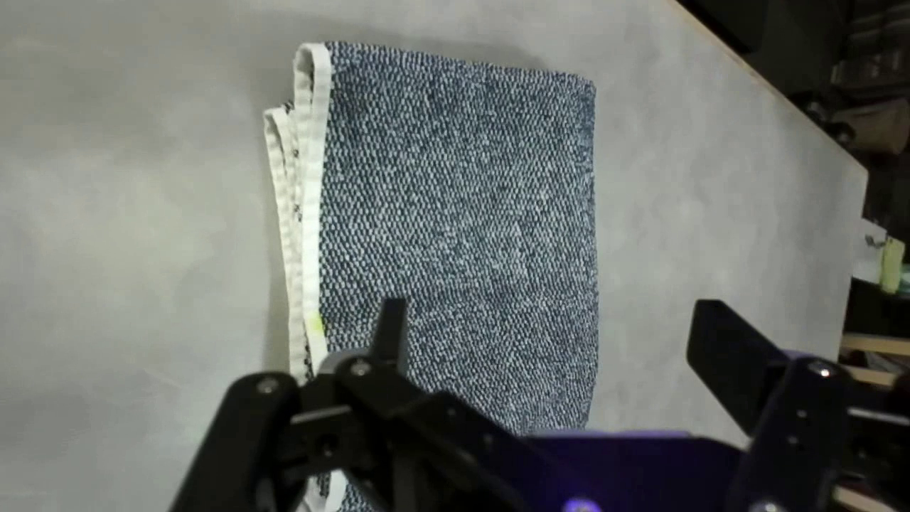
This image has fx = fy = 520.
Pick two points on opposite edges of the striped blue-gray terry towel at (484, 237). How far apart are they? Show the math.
Physical span ≈ 18.9 cm
Endpoints: (281, 240), (594, 236)
Span in the image = √((594 - 281)² + (240 - 236)²) = 313 px
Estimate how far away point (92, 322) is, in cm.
22.7
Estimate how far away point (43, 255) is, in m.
0.215
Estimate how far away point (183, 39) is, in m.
0.233
